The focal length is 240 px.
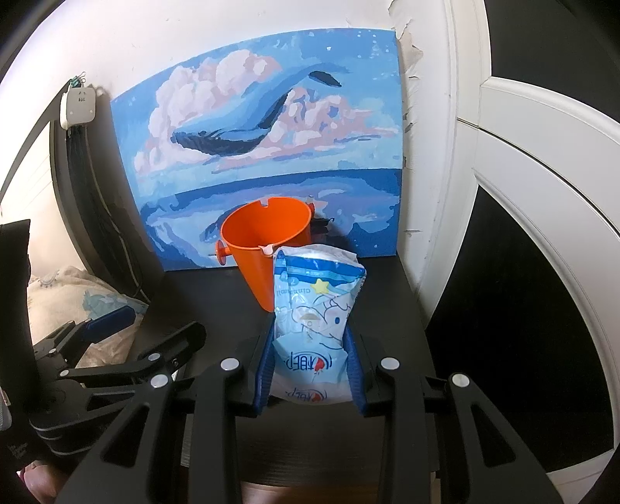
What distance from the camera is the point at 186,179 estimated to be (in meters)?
0.346

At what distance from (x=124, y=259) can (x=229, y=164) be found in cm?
34.6

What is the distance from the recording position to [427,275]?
49.8 cm

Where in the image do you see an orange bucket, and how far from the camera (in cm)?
[267, 248], 25.9 cm

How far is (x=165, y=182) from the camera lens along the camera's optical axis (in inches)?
13.63

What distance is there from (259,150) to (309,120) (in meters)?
0.086

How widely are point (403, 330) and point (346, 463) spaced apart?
7.91 inches

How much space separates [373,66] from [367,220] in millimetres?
251

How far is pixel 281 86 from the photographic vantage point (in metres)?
0.264

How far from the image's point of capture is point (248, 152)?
1.062ft

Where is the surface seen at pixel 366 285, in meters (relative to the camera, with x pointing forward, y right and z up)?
(0.387, 0.094, -0.039)

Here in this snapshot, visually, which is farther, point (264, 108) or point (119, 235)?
point (119, 235)

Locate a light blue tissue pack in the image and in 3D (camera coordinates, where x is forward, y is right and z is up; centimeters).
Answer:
(316, 310), at (10.3, 0.3, -2.1)

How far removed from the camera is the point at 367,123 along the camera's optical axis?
293 mm

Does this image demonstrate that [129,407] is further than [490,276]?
No

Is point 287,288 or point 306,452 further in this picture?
point 306,452

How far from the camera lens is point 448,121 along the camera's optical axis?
11.55 inches

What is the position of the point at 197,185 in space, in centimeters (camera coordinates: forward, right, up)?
(35.3, -18.9, 12.8)

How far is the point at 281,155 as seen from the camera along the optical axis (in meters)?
0.327
